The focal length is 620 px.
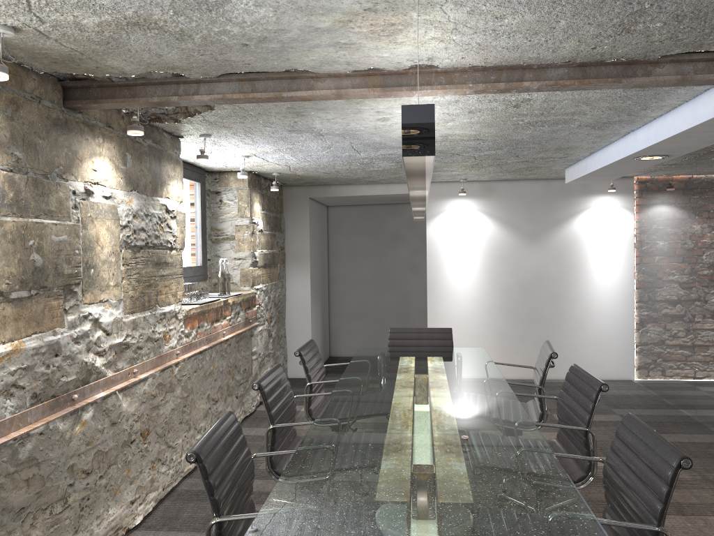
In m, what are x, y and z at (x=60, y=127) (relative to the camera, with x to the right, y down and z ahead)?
(-1.24, -0.59, 2.59)

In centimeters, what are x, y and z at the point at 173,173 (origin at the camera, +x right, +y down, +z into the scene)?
(-112, -58, 379)

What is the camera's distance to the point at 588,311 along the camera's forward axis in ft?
21.6

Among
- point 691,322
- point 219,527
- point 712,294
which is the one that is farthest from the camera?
point 691,322

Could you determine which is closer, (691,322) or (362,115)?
(362,115)

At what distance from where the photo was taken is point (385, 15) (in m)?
1.92

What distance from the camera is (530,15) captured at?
192 centimetres

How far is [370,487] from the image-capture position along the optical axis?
1.87 m

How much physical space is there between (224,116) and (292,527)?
233cm

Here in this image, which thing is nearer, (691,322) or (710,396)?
(710,396)

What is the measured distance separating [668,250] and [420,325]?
10.9 feet

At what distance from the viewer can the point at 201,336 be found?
13.7ft

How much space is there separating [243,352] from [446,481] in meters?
3.57

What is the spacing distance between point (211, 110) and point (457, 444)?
2.05 m

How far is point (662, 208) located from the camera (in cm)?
577

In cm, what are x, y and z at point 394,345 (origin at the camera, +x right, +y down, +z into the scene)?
(28, 58, 460)

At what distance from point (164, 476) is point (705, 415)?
4.13m

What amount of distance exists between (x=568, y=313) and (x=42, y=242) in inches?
216

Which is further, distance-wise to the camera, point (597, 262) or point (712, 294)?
point (597, 262)

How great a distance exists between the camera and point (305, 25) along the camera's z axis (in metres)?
1.99

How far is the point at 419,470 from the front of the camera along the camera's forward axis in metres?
2.01

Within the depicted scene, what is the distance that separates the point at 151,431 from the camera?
3435 mm

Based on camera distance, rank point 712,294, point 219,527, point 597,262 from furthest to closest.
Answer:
point 597,262
point 712,294
point 219,527
